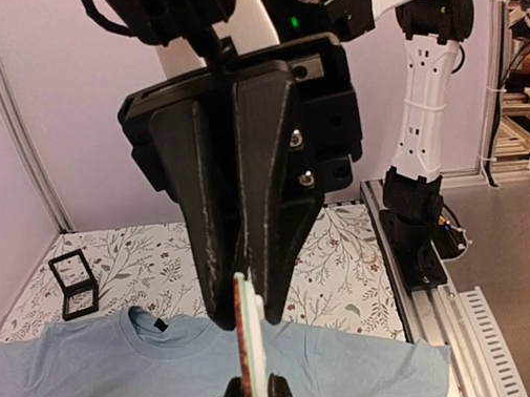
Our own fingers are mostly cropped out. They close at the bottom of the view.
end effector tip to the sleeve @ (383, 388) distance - 14.1 inches
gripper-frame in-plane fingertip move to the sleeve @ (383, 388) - 6.0 inches right; 10.5 inches down
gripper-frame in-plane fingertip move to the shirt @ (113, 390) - 7.8 inches left; 12.7 inches down
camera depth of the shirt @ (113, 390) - 16.8 inches
